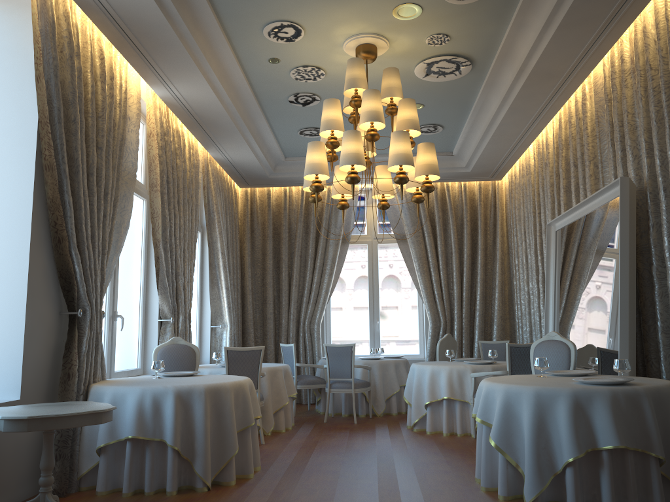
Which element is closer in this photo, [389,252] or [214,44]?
[214,44]

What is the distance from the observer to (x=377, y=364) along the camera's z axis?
8954 millimetres

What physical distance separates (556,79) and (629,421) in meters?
4.09

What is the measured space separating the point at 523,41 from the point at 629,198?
202cm

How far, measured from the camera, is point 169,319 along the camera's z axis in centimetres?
730

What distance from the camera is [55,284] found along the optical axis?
16.2 feet

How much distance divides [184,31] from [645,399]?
501cm

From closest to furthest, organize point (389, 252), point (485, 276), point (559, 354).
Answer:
point (559, 354) < point (485, 276) < point (389, 252)

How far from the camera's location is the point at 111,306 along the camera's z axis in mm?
6369

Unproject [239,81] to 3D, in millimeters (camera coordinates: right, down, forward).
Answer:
(-1147, -2046, 6992)

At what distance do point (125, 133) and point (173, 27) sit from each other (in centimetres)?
130

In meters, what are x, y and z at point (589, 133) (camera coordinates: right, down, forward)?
(2.98, -1.38, 6.79)

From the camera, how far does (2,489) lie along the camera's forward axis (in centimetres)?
417

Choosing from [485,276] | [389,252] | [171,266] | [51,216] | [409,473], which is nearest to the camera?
[51,216]

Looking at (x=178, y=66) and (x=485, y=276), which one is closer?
(x=178, y=66)

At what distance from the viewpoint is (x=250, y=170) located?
32.9 ft

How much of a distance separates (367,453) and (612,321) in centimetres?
275

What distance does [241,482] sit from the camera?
4.88m

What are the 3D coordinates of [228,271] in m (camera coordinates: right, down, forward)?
(-1.74, 0.34, 9.52)

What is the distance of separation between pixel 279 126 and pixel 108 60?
123 inches

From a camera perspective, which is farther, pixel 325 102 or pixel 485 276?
pixel 485 276

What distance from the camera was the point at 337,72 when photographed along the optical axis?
6915 millimetres

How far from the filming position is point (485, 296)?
35.4ft
